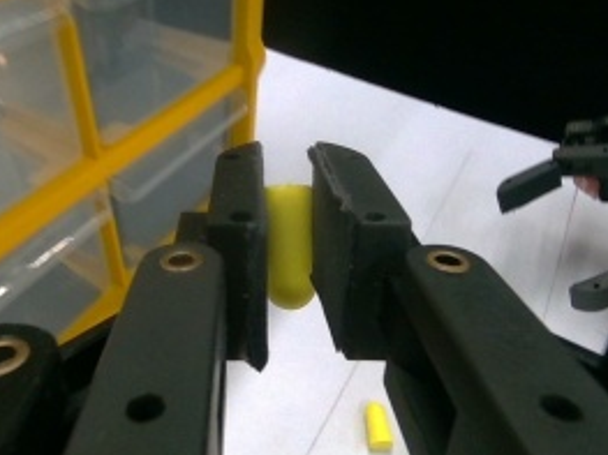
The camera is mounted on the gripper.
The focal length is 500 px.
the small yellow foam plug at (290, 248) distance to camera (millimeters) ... 100
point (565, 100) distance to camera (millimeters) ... 964
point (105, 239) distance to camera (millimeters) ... 261
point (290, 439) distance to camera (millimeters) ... 266
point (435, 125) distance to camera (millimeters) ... 505
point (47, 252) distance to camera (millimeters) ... 217
